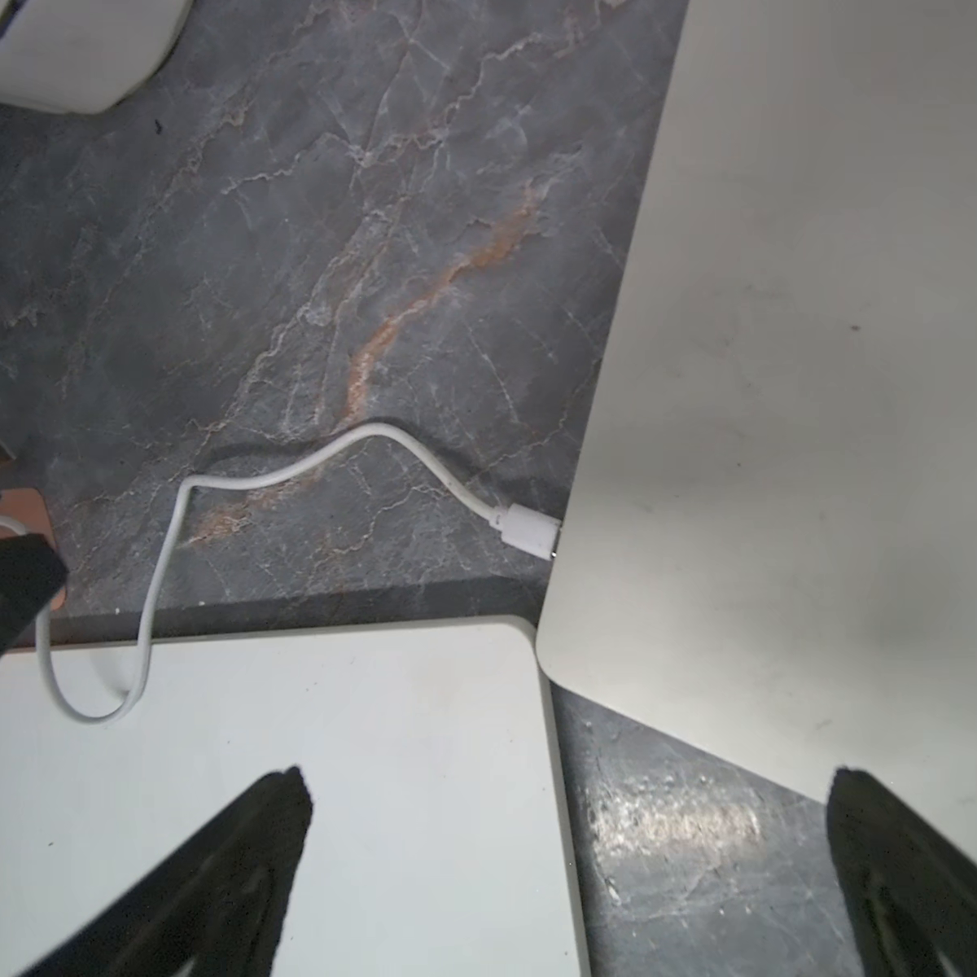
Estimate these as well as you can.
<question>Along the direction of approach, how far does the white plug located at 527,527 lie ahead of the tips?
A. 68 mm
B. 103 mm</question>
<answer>A</answer>
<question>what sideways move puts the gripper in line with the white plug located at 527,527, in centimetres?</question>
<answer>1.3 cm to the left.</answer>
